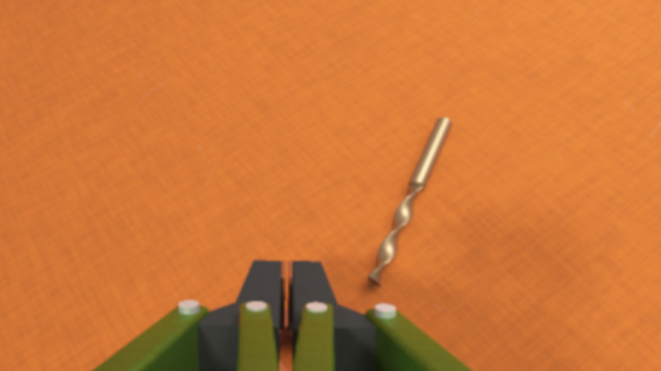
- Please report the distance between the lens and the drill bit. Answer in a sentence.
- The range from the camera to the drill bit is 0.237 meters.
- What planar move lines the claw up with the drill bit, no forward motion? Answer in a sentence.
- To point right at the drill bit, I need to shift 0.058 meters to the right and 0.017 meters up.
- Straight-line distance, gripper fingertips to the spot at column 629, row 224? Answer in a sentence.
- The spot at column 629, row 224 sits 0.165 meters from the gripper's fingertips.
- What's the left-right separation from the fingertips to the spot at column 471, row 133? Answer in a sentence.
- The TCP must translate sideways to align with the spot at column 471, row 133, by 0.092 meters to the right.
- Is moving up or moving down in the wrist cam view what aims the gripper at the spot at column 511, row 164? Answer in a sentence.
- In this camera frame, the fingers aim at the spot at column 511, row 164 once they move up.
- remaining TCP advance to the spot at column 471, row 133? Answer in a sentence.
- Looking down the gripper's axis, the fingertips are behind the spot at column 471, row 133 by 0.111 meters.
